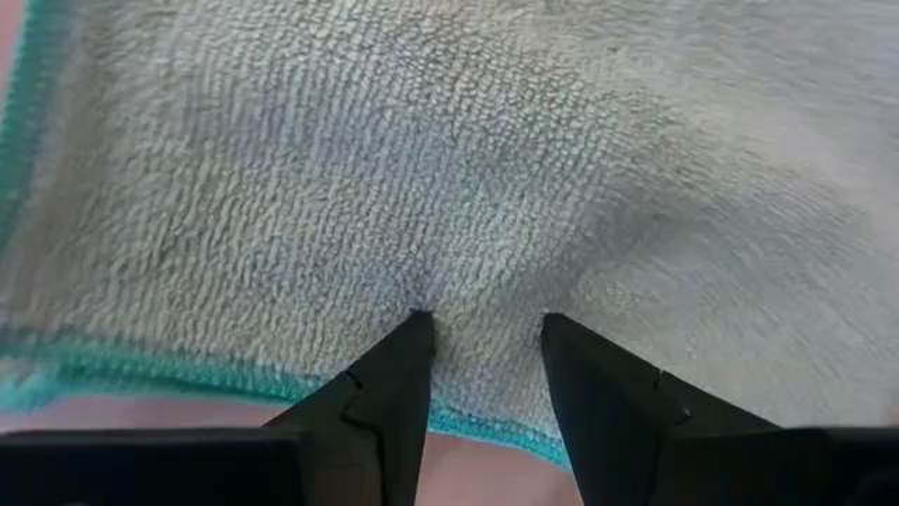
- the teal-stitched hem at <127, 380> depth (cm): 9.8
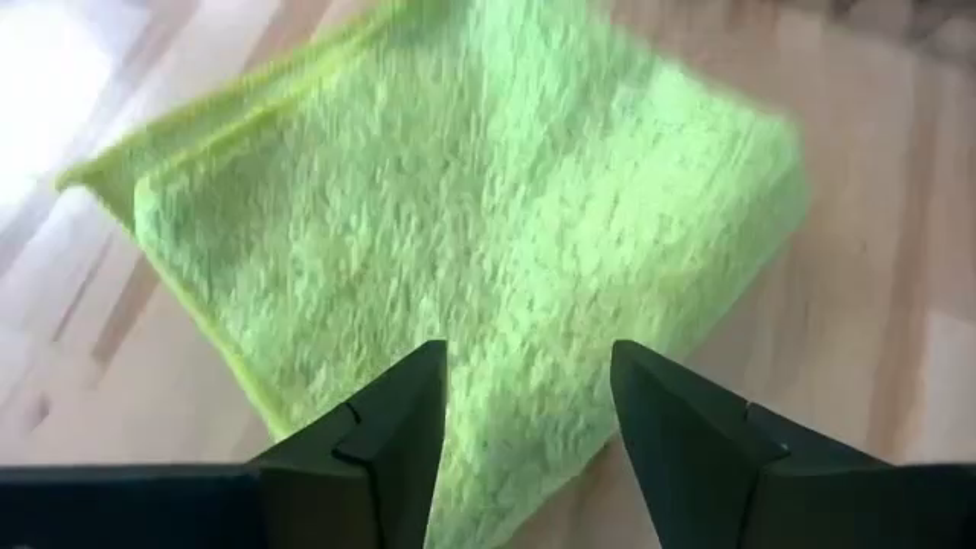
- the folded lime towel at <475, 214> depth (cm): 13.7
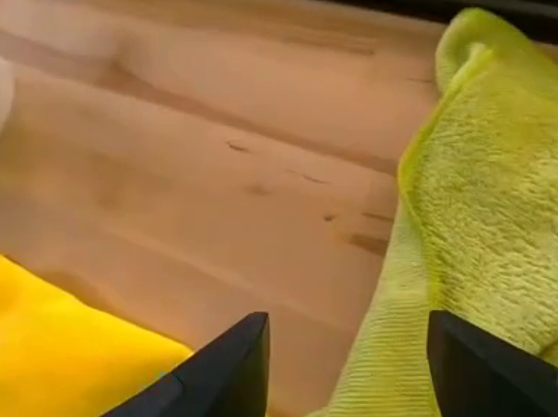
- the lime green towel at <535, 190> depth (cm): 22.1
